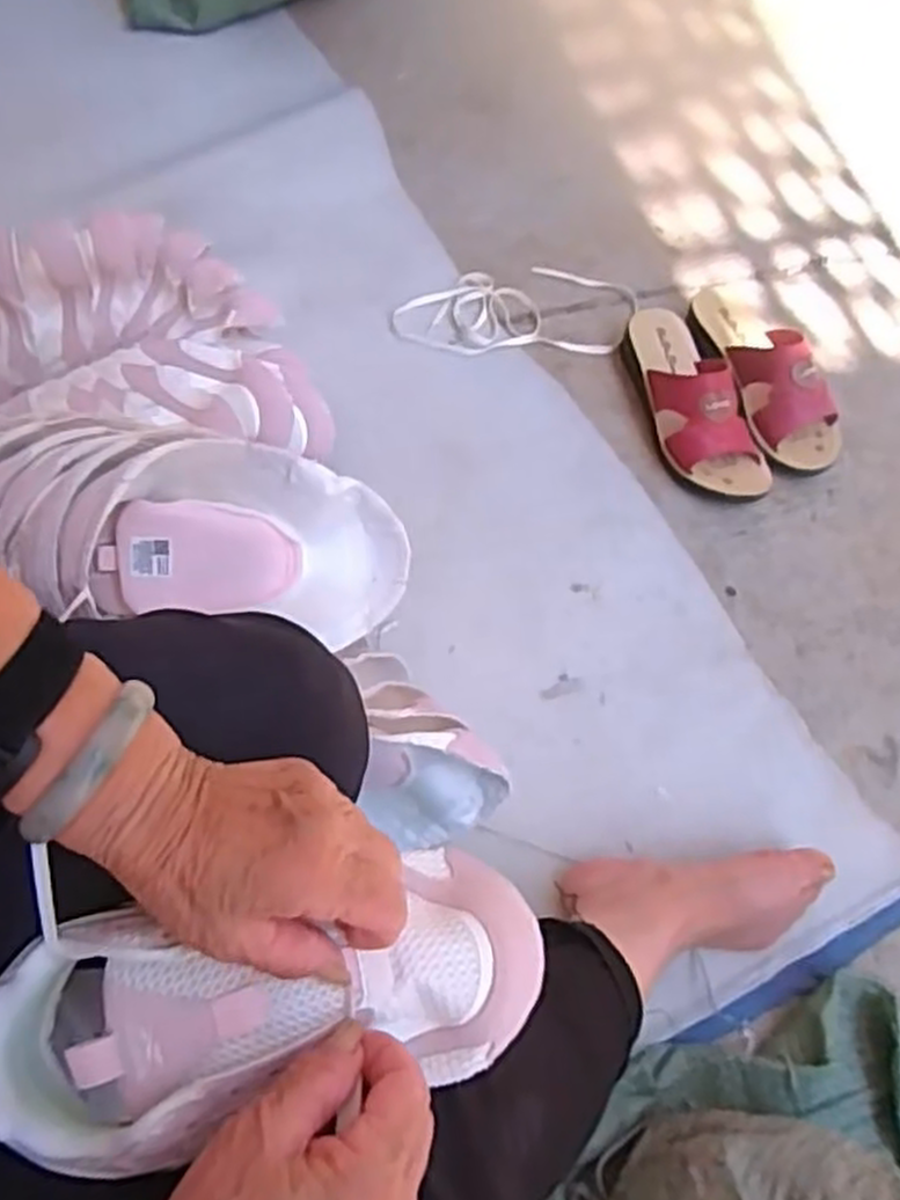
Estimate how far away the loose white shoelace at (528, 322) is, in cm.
95.7
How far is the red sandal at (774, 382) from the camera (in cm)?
89.5
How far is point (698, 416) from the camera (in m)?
0.839
